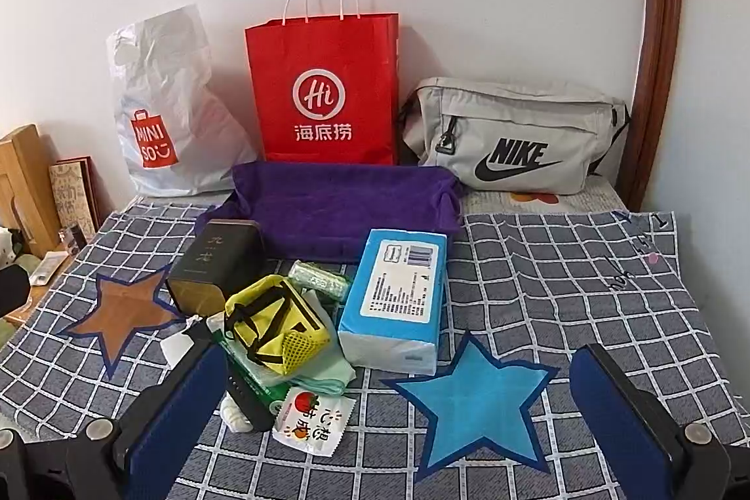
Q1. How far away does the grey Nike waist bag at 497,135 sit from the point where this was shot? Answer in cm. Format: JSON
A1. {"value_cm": 61.3}

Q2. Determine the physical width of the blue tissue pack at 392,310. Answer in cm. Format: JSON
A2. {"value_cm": 9.0}

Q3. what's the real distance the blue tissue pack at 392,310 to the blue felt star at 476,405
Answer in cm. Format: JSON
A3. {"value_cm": 11.9}

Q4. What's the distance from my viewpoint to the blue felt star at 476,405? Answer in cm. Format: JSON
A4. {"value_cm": 34.0}

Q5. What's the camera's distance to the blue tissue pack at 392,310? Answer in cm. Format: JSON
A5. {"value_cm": 37.0}

